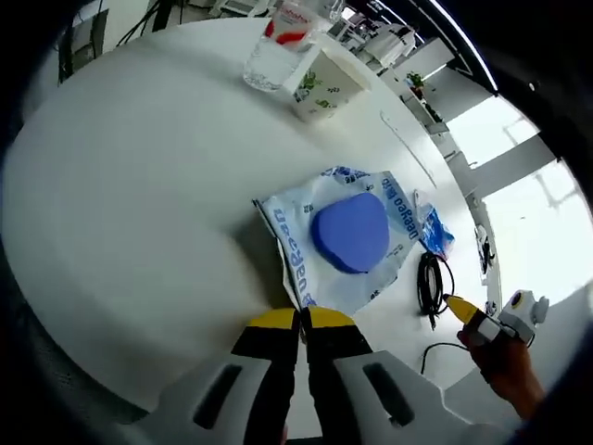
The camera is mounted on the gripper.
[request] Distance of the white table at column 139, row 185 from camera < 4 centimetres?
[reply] no
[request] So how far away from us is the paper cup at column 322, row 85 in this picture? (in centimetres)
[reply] 16.4 centimetres
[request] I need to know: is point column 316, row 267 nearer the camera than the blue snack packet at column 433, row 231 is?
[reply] yes
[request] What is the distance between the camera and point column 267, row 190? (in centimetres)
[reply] 15.3 centimetres
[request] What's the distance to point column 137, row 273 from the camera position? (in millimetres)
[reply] 82 millimetres
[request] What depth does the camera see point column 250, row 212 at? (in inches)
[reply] 5.5 inches
